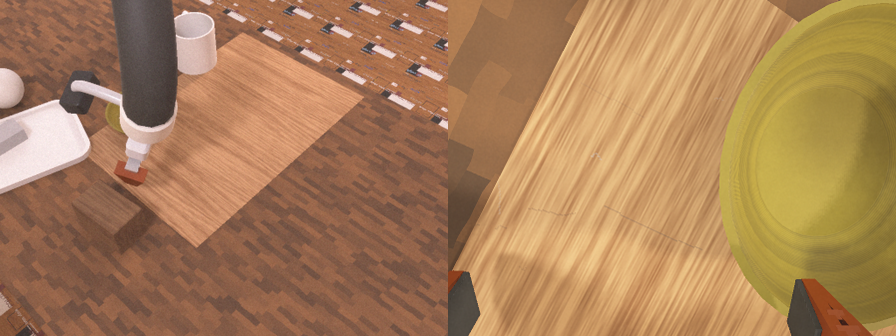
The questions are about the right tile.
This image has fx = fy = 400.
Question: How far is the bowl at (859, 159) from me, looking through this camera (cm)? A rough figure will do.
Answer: 16 centimeters

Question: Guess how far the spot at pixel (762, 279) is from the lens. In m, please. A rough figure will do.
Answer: 0.13 meters

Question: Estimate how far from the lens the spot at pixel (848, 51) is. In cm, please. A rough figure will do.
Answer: 14 centimeters

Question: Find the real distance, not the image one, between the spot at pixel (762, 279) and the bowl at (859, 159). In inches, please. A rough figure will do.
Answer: 3 inches

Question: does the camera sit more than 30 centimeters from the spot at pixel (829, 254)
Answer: no

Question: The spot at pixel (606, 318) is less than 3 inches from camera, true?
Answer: no

